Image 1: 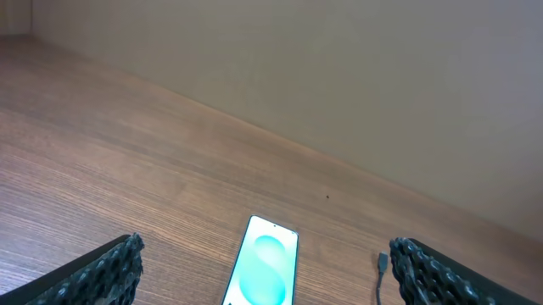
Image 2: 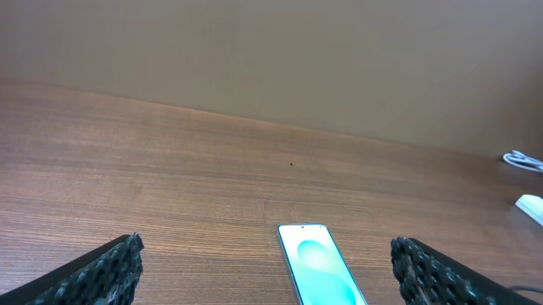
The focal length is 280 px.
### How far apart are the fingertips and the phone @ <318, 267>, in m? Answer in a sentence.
Right now, the phone @ <318, 267> is 0.232 m from the gripper tips.

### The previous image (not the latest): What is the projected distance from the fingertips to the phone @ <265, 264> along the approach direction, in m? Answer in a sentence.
The approach-axis offset between the TCP and the phone @ <265, 264> is 0.149 m.

